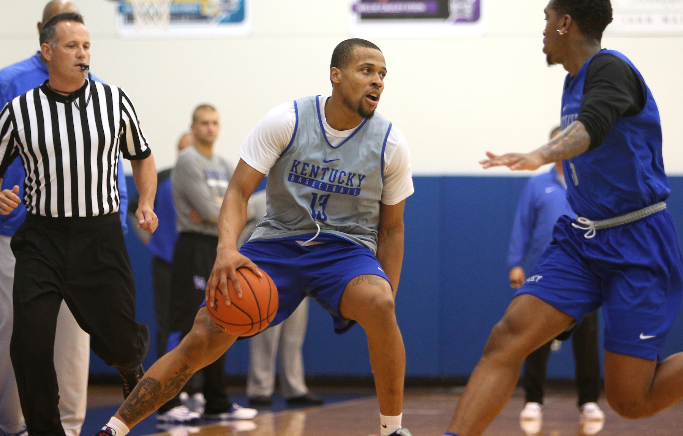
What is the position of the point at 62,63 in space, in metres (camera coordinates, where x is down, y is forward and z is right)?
(-0.65, 8.25, -1.18)

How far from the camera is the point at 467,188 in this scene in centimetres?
1943

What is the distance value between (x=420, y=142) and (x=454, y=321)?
2179 millimetres

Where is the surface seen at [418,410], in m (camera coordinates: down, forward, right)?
(1.52, 15.34, 0.61)

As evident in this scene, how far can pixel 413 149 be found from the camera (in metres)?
20.5

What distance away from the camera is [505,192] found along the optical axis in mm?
19307

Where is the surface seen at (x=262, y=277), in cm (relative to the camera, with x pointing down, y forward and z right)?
(22, 722, -29)

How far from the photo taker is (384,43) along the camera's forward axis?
20749 mm

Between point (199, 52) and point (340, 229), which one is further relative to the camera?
point (199, 52)

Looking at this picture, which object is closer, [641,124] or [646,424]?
[641,124]

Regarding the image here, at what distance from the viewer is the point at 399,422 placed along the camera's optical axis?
297 inches

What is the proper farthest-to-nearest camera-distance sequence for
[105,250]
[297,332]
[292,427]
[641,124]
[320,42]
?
1. [320,42]
2. [297,332]
3. [292,427]
4. [105,250]
5. [641,124]

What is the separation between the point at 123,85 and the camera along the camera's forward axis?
21.2 meters

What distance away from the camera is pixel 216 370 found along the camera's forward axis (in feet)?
44.8

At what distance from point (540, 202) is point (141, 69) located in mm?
7997

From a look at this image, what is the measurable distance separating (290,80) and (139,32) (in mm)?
1730

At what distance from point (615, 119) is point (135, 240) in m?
13.7

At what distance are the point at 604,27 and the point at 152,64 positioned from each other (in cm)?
1438

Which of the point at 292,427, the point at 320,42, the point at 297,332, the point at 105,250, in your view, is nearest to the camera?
the point at 105,250

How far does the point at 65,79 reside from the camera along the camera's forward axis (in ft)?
27.3

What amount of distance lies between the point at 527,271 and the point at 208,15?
5179 millimetres

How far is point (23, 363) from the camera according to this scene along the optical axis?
786 cm

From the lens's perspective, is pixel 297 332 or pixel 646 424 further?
pixel 297 332
